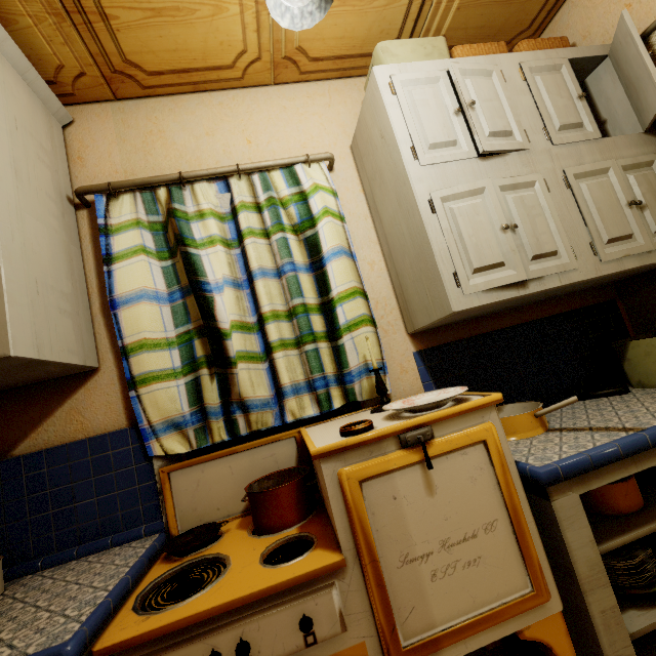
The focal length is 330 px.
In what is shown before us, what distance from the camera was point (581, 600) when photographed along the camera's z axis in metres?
0.96

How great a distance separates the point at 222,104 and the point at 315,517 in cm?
209

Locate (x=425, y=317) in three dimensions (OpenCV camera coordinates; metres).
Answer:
(0.44, -0.05, 1.47)

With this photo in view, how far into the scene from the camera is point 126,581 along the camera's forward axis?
994 millimetres

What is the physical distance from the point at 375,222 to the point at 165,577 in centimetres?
172

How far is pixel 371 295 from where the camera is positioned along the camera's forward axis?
5.63 ft

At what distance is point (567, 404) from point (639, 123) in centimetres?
145

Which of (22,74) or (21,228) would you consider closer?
(21,228)

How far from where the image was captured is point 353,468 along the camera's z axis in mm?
917

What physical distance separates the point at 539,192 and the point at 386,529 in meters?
1.44

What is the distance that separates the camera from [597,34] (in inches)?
68.2

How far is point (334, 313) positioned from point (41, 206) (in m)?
1.27

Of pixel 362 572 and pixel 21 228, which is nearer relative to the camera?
pixel 362 572

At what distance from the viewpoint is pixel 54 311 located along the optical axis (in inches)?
48.8

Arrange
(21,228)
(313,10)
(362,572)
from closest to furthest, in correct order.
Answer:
1. (362,572)
2. (313,10)
3. (21,228)

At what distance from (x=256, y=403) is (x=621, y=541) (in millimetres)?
1347

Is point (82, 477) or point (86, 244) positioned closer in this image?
point (82, 477)

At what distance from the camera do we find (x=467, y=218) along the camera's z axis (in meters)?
1.30

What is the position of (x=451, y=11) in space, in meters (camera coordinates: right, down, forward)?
(0.65, -1.67, 1.73)

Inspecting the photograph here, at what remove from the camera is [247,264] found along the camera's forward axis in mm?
1587

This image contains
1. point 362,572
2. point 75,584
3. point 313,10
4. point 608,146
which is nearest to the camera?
point 362,572

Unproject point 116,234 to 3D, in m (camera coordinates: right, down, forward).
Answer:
(-0.99, -0.44, 1.53)

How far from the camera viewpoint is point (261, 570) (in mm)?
914
